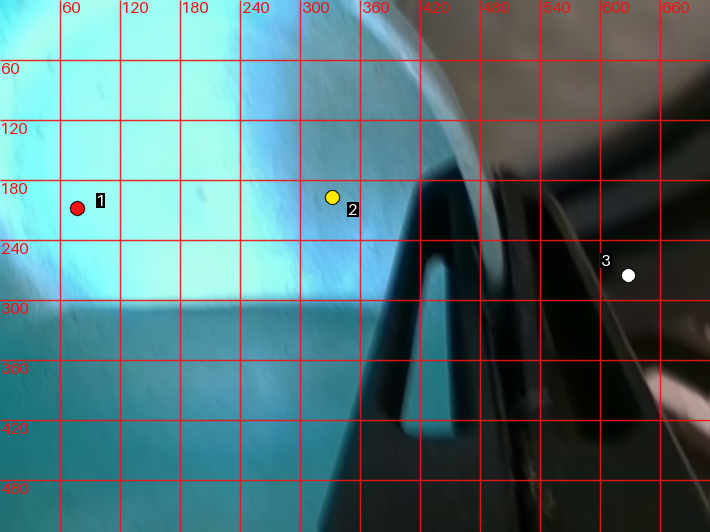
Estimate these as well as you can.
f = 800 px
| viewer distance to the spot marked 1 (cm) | 16.0 |
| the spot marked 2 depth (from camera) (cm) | 15.6 |
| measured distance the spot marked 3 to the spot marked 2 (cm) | 7.5 |
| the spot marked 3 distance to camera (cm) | 18.3 |
